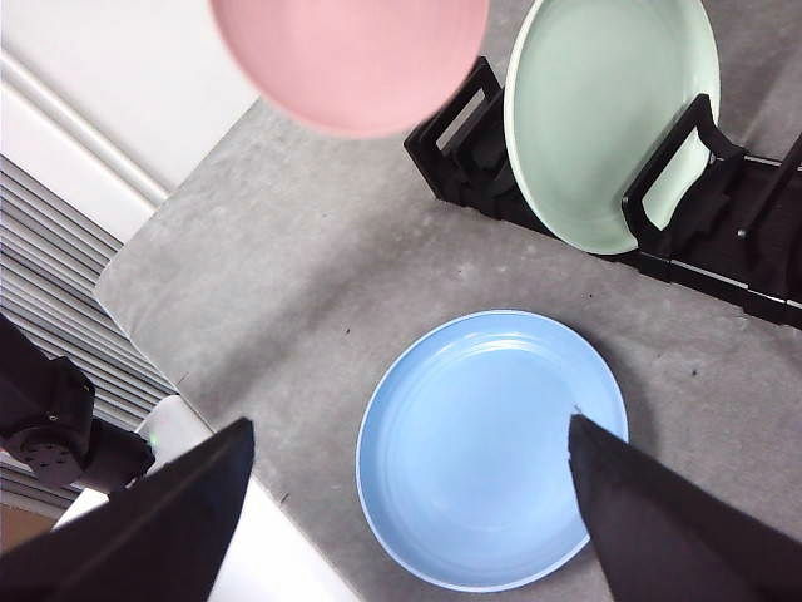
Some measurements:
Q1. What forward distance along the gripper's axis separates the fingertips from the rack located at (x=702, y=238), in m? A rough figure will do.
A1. around 0.30 metres

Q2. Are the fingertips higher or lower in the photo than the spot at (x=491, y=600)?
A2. higher

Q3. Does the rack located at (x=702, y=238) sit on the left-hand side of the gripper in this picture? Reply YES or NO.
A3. NO

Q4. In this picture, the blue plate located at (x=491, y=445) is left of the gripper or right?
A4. right

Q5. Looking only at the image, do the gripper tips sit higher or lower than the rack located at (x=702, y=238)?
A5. lower

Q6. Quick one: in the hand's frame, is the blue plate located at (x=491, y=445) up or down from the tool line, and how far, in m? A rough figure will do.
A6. down: 0.17 metres

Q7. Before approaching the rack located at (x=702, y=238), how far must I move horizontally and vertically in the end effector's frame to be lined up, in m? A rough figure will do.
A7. right: 0.21 metres; down: 0.04 metres

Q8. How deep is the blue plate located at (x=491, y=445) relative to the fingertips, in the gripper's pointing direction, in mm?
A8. around 236 millimetres

